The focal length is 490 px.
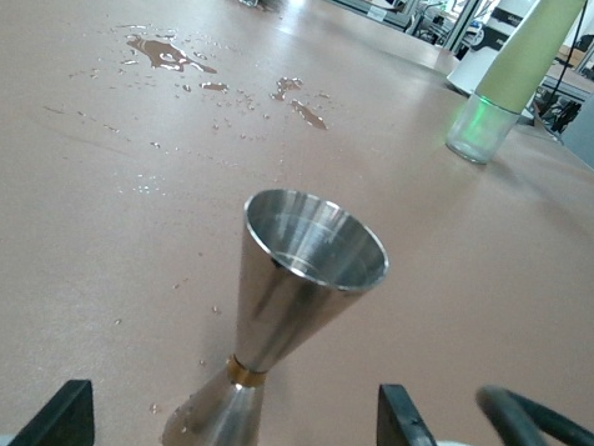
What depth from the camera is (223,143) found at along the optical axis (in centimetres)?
45.6

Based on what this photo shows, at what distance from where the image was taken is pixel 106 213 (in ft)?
0.998

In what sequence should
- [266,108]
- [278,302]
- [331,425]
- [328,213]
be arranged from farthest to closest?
[266,108]
[331,425]
[328,213]
[278,302]

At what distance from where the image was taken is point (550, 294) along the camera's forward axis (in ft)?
1.503

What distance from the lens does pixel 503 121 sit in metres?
0.692

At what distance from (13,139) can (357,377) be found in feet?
0.925

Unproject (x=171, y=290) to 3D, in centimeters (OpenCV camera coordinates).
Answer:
(-7.2, 3.8, 27.2)

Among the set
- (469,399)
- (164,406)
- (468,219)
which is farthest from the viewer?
(468,219)

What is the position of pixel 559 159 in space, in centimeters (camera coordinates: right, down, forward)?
(49.9, -12.1, 95.1)

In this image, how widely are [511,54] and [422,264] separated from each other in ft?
1.332

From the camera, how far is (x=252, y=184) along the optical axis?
41.1 cm

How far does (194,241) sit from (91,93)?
0.216 meters

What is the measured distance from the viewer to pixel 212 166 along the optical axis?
41.0cm

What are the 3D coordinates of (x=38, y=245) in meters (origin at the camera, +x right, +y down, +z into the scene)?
(-0.143, 0.012, 0.258)

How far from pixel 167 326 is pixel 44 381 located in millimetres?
66

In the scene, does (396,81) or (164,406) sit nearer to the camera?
(164,406)

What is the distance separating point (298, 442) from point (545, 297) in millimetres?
316

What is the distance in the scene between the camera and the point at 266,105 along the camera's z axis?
1.924ft

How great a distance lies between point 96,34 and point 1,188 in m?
0.356

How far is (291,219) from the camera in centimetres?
16.8

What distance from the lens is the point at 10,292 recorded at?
22.7 cm

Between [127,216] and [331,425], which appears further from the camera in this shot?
[127,216]

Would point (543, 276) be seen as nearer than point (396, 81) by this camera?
Yes
